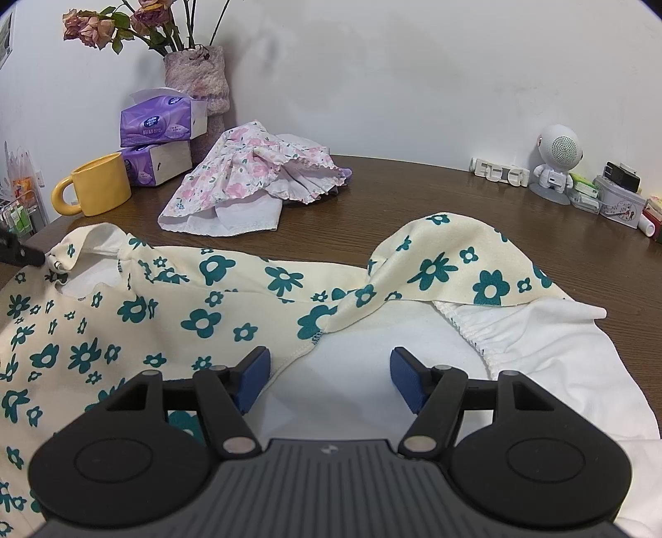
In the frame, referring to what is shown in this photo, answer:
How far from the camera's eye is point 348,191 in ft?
1.29

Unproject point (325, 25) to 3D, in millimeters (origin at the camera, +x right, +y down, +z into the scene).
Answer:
(-10, -473, 431)

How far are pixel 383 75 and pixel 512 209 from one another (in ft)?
1.07

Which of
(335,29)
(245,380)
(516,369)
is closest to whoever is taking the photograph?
(245,380)

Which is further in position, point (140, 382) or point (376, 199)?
point (376, 199)

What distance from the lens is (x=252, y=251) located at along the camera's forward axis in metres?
0.27

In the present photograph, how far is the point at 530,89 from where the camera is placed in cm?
38.4

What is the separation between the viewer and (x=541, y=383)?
0.14 m

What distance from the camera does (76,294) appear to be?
213 mm

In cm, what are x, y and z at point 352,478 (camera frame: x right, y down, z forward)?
(0.4, 3.5, 4.7)

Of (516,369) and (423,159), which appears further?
(423,159)

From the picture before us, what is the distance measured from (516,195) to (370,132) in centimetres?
29.1

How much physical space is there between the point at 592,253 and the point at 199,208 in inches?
18.41

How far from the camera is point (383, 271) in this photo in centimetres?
18.2

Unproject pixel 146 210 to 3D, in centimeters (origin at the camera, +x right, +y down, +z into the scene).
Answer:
(-25.7, -9.7, 36.7)

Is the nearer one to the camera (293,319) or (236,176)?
(293,319)

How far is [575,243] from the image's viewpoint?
0.967 ft

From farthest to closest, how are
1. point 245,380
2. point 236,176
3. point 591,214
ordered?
point 591,214
point 236,176
point 245,380

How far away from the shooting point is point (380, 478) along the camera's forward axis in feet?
0.15

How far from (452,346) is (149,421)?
6.58 inches

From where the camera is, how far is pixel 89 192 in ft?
1.17

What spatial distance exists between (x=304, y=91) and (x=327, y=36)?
12.5cm

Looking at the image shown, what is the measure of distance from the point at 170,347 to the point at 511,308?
227 millimetres
